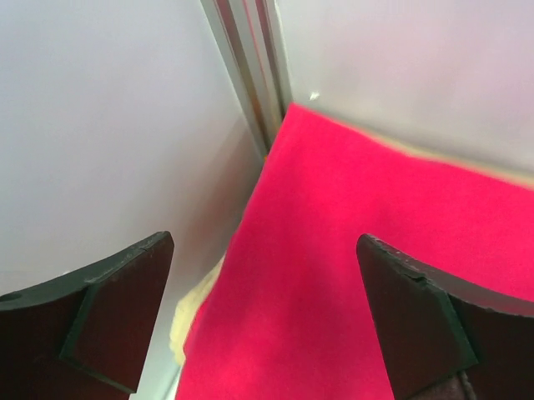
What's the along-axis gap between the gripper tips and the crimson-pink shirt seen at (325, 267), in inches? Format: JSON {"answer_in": 1.0}
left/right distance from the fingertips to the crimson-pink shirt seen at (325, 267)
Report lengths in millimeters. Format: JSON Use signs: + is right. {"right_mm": 40}
